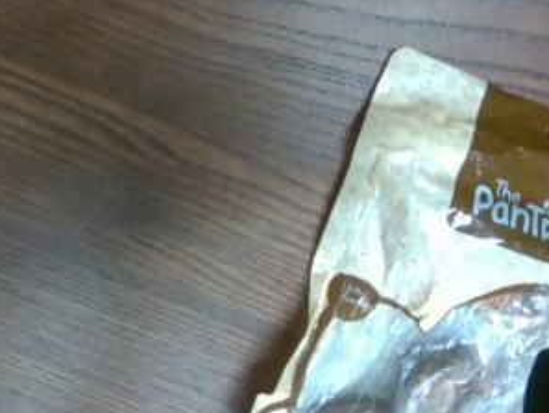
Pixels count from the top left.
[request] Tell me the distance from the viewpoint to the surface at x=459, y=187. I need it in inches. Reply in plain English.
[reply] From the viewpoint of this photo, the surface at x=459, y=187 is 10.2 in away.
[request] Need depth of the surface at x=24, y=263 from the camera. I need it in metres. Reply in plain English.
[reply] The distance between the lens and the surface at x=24, y=263 is 0.272 m.
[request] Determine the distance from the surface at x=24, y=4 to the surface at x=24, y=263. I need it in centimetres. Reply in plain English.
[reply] A string stretched from the surface at x=24, y=4 to the surface at x=24, y=263 would measure 11.8 cm.
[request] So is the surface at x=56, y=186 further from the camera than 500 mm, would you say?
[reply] no
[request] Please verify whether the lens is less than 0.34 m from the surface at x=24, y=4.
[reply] yes
